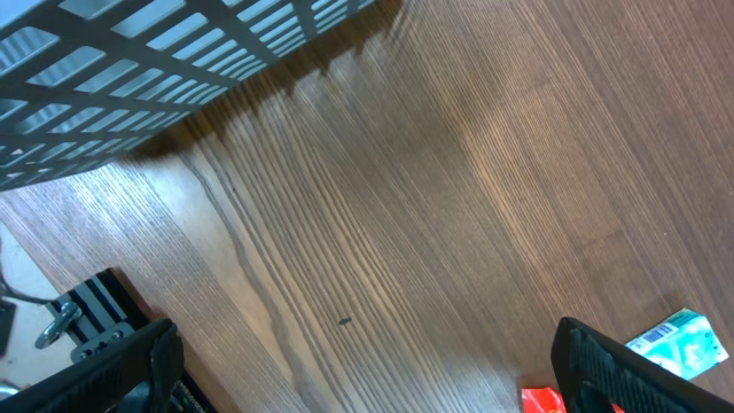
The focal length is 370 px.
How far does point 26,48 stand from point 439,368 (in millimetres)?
389

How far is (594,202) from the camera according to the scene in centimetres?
36.5

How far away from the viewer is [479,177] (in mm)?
358

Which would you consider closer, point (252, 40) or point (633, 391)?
point (633, 391)

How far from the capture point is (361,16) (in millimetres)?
335

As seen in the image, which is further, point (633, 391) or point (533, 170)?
point (533, 170)

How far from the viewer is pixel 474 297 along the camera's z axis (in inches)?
14.72

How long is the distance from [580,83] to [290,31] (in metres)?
0.275

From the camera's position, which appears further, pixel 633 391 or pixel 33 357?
pixel 33 357

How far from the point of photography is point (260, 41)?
22.1 centimetres

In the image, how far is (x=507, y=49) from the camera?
34.3cm

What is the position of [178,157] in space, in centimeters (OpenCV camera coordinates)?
(-17.9, -4.7, 34.8)

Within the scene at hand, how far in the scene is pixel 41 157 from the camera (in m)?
0.206

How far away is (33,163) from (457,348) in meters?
0.370

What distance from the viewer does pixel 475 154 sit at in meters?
0.355

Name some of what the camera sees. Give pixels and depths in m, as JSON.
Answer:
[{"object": "white grid basket", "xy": [137, 69], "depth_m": 0.163}]

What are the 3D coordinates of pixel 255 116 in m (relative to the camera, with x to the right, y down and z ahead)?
(-0.105, -0.085, 0.345)

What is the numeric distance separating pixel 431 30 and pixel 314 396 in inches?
14.88
